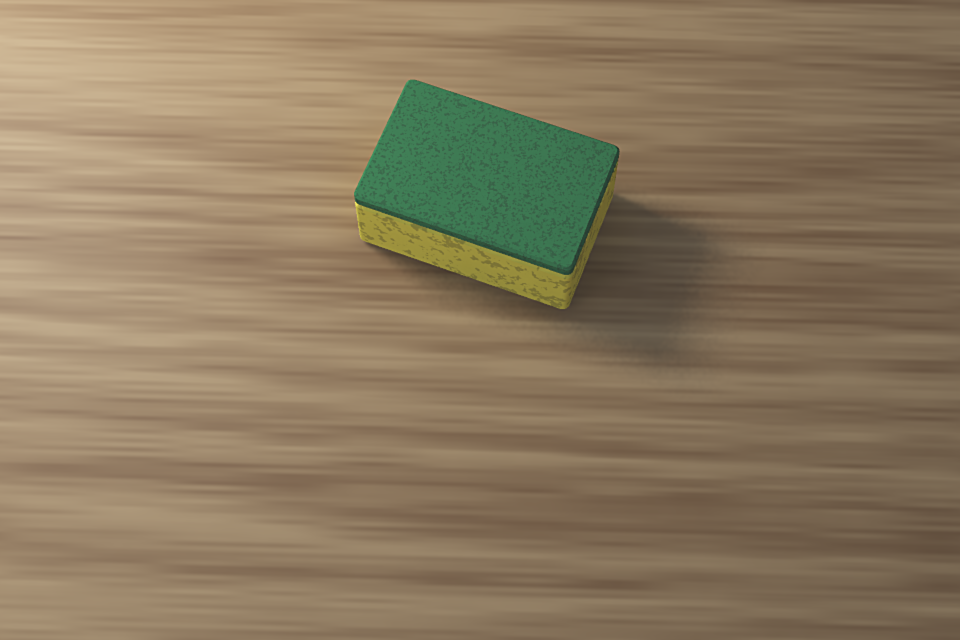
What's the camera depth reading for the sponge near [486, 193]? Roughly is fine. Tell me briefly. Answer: The depth of the sponge near [486, 193] is 61 centimetres.
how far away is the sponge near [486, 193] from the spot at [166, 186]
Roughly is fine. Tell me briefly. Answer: Going straight from the spot at [166, 186] to the sponge near [486, 193] covers 14 centimetres.
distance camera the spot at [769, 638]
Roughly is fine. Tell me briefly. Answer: The spot at [769, 638] sits 58 centimetres from the camera.
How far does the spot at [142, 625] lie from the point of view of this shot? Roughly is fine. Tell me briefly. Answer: The z-distance from the camera to the spot at [142, 625] is 58 centimetres.
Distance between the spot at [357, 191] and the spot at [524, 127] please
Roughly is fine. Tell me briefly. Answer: Measured in 3D, the distance from the spot at [357, 191] to the spot at [524, 127] is 7 centimetres.
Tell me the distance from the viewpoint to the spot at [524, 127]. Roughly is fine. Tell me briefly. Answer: In camera coordinates, the spot at [524, 127] has a depth of 63 centimetres.
